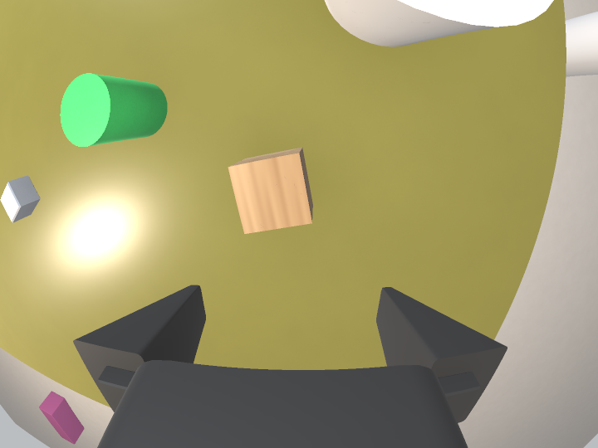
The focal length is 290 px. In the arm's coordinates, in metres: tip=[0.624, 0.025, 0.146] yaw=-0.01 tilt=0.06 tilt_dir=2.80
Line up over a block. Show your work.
Block: at (272, 191)
Spot straight below the gripper: (299, 244)
Gap right in the image: about -0.009 m
Gap up in the image: about 0.035 m
Image right, in the arm's axes = (cos(yaw), sin(yaw)) = (cos(-0.01), sin(-0.01)) = (1.000, -0.010)
Image up, in the arm's axes = (-sin(yaw), cos(yaw)) = (0.010, 1.000)
Move = gap right * image right + gap up * image up = -0.009 * (1.000, -0.010) + 0.035 * (0.010, 1.000) = (-0.009, 0.035) m
Goal = tip + move = (0.624, 0.025) + (-0.009, 0.035) = (0.615, 0.060) m
Distance to move = sqrt((-0.009)^2 + 0.035^2) = 0.036 m
Lined up before the move (within 0.02 m)? 0.036 >= 0.02, so no
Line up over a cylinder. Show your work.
Cylinder: at (110, 109)
Spot straight below the gripper: (299, 244)
Gap right in the image: about -0.070 m
Gap up in the image: about 0.071 m
Image right, in the arm's axes = (cos(yaw), sin(yaw)) = (cos(-0.01), sin(-0.01)) = (1.000, -0.010)
Image up, in the arm's axes = (-sin(yaw), cos(yaw)) = (0.010, 1.000)
Move = gap right * image right + gap up * image up = -0.070 * (1.000, -0.010) + 0.071 * (0.010, 1.000) = (-0.069, 0.072) m
Goal = tip + move = (0.624, 0.025) + (-0.069, 0.072) = (0.555, 0.097) m
Distance to move = sqrt((-0.069)^2 + 0.072^2) = 0.100 m
Lined up before the move (within 0.02 m)? 0.100 >= 0.02, so no
